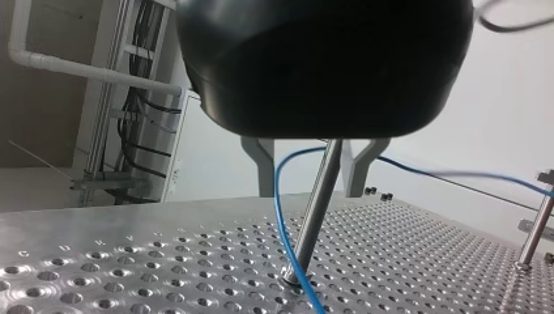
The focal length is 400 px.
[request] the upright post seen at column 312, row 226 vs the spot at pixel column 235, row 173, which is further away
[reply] the spot at pixel column 235, row 173
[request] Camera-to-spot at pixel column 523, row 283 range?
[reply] 39.4 cm
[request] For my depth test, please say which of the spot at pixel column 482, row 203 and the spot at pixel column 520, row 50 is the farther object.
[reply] the spot at pixel column 520, row 50
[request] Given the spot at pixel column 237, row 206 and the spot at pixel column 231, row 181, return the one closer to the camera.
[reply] the spot at pixel column 237, row 206
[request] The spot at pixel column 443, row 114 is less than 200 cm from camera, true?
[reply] yep
